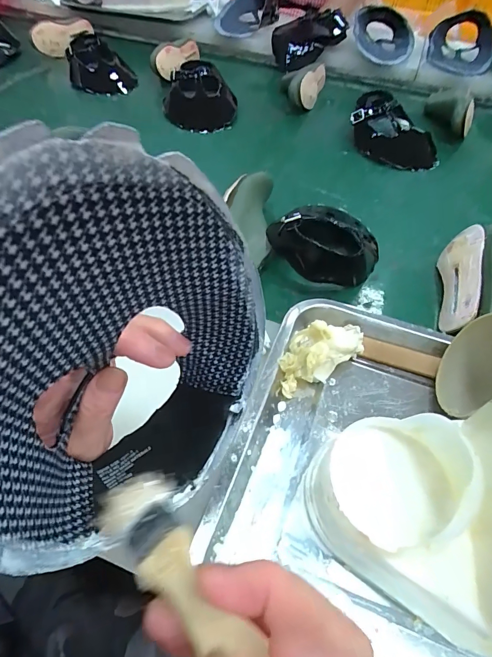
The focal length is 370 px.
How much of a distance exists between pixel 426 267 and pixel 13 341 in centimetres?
52.0

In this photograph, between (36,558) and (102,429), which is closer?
(36,558)

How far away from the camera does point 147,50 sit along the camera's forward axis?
1041 mm

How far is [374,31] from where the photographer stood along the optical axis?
86.3cm

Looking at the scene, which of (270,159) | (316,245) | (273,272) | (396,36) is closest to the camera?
(316,245)

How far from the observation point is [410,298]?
1.579ft

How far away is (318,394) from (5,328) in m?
0.278

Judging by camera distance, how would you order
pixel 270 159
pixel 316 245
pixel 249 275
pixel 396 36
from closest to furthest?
1. pixel 249 275
2. pixel 316 245
3. pixel 270 159
4. pixel 396 36

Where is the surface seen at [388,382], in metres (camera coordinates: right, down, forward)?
(0.135, 0.051, 0.349)

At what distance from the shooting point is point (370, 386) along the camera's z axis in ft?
1.121

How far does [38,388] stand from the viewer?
13.4 centimetres

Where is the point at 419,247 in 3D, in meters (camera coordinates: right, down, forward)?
(0.252, -0.117, 0.535)

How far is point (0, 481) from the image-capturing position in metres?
0.135

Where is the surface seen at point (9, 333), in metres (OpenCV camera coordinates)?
(-0.067, 0.002, 0.104)

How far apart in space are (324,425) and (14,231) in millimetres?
281

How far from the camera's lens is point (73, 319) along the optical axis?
0.415 feet

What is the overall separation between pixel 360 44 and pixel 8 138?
100.8 cm

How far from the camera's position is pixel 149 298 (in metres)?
0.154

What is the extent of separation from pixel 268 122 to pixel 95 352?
0.738m

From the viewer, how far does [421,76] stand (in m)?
0.815

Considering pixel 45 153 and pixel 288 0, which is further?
pixel 288 0

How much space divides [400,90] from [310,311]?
76.4 centimetres

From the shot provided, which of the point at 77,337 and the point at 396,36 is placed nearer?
the point at 77,337
